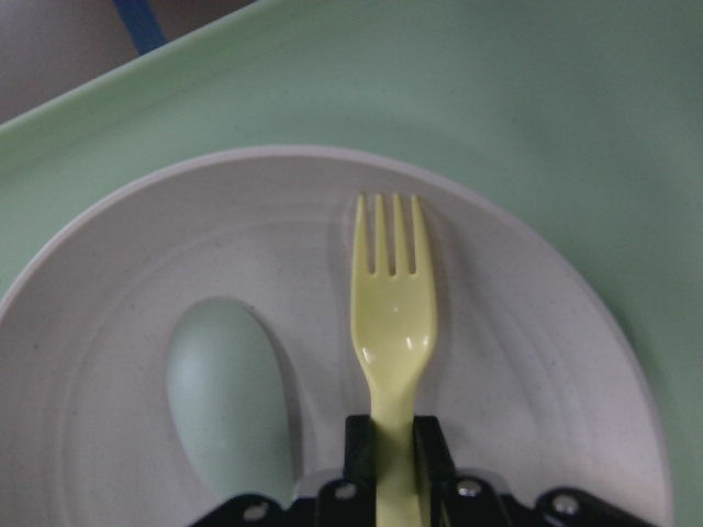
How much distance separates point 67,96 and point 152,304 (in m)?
0.074

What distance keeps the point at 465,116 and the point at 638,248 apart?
6.7 cm

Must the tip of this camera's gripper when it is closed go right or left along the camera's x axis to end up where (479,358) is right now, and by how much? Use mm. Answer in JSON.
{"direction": "right", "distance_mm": 26}

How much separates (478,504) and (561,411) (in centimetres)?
5.6

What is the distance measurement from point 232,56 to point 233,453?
0.401ft

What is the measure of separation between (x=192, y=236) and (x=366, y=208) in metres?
0.053

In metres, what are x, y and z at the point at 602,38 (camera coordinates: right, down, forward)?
(0.075, -0.068, 0.153)

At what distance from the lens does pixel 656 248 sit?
0.155m

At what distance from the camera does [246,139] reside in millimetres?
163

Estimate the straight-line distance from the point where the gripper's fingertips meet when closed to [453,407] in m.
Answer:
0.023

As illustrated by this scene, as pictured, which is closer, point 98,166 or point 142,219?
point 142,219

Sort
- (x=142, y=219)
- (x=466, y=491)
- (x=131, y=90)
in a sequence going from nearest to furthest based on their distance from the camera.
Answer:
(x=466, y=491) < (x=142, y=219) < (x=131, y=90)

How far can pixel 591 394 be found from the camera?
0.142 metres

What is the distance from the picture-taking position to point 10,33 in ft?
0.554

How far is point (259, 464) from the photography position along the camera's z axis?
151 mm

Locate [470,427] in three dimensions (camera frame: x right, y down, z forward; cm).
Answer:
(3.6, 5.0, 15.8)

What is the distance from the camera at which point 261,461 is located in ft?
0.496

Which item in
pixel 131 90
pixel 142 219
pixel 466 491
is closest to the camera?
pixel 466 491

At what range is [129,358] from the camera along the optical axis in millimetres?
159

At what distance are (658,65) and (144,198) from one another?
0.508ft

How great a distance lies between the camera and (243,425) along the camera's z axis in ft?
0.490

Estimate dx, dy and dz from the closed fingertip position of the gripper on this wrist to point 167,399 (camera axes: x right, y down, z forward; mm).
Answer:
(-71, -15, 1)

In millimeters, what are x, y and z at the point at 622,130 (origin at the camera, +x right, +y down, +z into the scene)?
(82, -41, 154)

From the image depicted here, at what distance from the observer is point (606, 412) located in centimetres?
13.9
